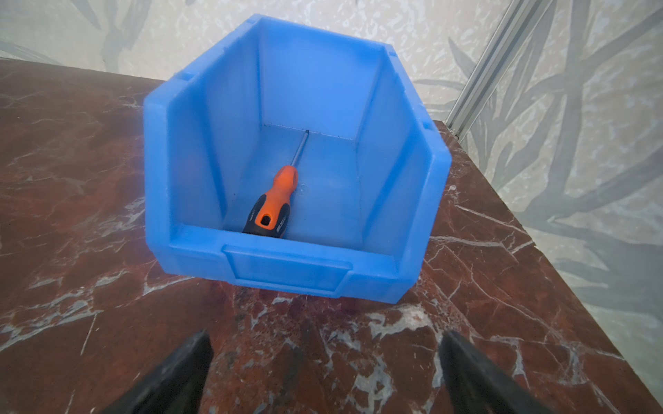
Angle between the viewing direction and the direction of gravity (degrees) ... 45
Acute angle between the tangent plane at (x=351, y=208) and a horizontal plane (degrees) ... 0
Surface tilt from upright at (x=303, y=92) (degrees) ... 1
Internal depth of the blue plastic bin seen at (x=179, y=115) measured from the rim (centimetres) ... 11.0
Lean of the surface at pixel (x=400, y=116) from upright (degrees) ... 1
